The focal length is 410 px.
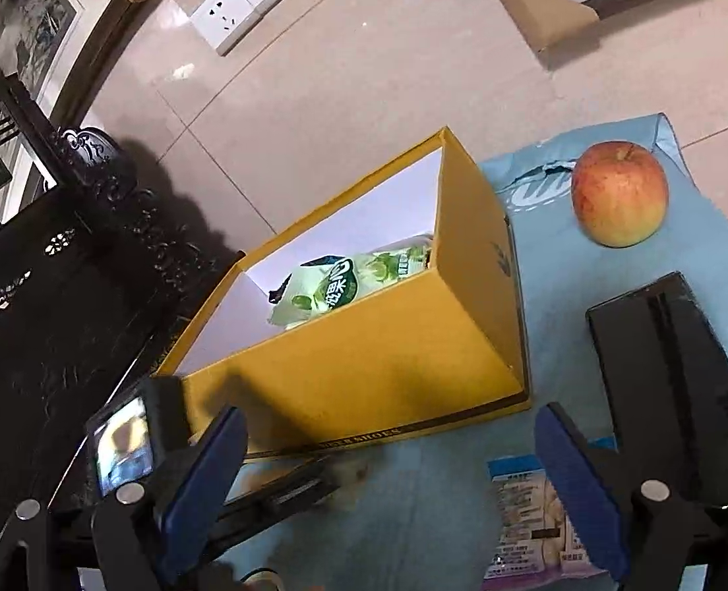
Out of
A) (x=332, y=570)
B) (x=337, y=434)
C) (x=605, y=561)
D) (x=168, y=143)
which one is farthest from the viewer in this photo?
(x=168, y=143)

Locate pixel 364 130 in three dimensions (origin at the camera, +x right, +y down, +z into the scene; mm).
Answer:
(-1, -222, 515)

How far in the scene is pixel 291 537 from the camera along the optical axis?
0.27 meters

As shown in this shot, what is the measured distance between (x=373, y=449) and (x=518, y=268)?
0.20 metres

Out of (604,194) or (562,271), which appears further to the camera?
(562,271)

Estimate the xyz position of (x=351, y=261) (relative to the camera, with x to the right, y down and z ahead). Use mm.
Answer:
(-8, -22, 265)

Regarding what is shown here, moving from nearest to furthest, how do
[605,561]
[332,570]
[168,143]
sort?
[605,561], [332,570], [168,143]

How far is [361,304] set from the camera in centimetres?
19.8

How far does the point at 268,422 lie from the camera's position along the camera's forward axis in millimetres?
300

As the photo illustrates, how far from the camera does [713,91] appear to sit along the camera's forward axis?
33.7cm

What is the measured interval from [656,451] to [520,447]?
0.08m

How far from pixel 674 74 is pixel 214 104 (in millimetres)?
646

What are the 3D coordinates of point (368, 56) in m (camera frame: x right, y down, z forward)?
(0.001, -0.302, 0.451)

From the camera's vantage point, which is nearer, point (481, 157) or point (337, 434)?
point (337, 434)

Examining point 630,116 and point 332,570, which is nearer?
point 332,570

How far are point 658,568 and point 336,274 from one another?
23.4 cm

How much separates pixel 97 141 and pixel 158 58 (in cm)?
16.2

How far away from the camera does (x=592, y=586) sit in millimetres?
124

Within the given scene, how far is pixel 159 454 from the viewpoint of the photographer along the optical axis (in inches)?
6.51

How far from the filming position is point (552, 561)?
13.3cm

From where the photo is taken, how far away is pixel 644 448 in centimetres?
14.9

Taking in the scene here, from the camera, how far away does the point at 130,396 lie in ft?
0.66

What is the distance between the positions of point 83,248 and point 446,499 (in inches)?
25.99
